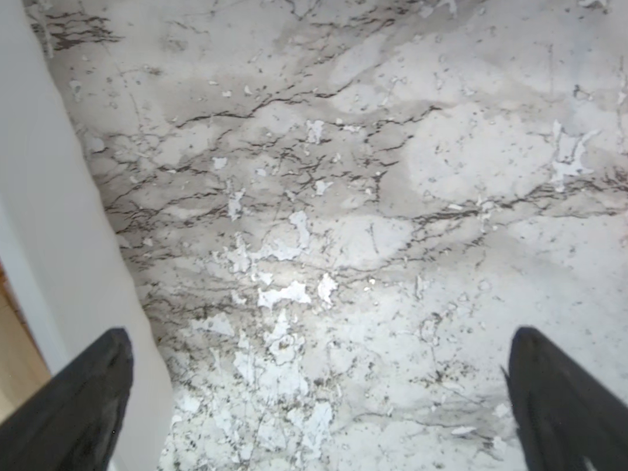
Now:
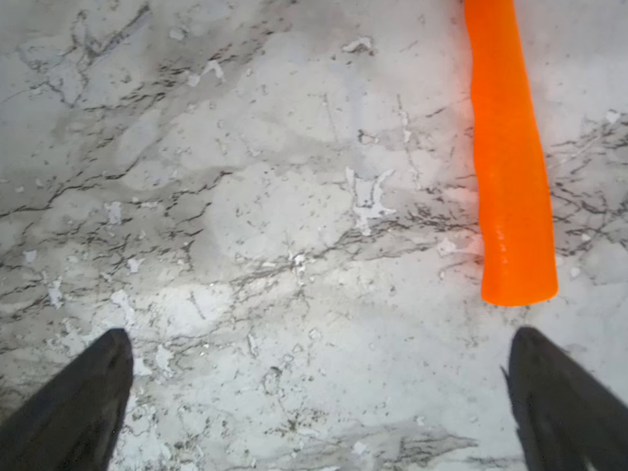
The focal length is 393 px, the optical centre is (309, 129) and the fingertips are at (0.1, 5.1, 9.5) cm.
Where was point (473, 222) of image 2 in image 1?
out of view
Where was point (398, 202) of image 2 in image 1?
[598, 163]
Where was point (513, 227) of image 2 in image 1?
out of view
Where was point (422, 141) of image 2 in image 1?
out of view
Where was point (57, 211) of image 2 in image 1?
[258, 121]
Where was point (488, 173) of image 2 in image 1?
out of view
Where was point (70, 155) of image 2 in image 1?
[286, 67]
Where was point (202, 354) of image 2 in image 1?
[366, 289]
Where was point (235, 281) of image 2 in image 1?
[418, 219]
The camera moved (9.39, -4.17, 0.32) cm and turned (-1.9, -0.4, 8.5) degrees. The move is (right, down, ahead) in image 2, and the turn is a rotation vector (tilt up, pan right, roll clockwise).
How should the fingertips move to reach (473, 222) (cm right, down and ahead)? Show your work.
Match in image 1: out of view, so can't triangulate
Depth ≈ 17.6 cm
Right of the camera ≈ 7.3 cm
Down from the camera ≈ 3.9 cm
From the fingertips = (right, down, depth) − fingertips = (7.3, 3.9, 17.6) − (0.1, 5.1, 9.5) = (7.2, -1.2, 8.1) cm
Between the fingers? no
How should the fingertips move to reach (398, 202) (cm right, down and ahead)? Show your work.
Match in image 1: (598, 163)
Lens distortion: small
With the camera's turn undone = (598, 163) rotated by (1.9, 0.4, -8.5) degrees = (603, 107)
Disparity in x = 603 − 398 = 205 px
Pixels from centre = 603 − 309 = 294 px
Depth = (focal length × move right − pixels from centre × move ahead) / disparity = (393 × 9.39 − 294 × 0.32) / 205 = (3690.27 − 94.08) / 205 = 3596.19 / 205 = 17.5 cm
Right of the camera ≈ 4.0 cm
Down from the camera ≈ 3.0 cm
From the fingertips = (right, down, depth) − fingertips = (4.0, 3.0, 17.5) − (0.1, 5.1, 9.5) = (3.9, -2.1, 8.0) cm
Between the fingers? no
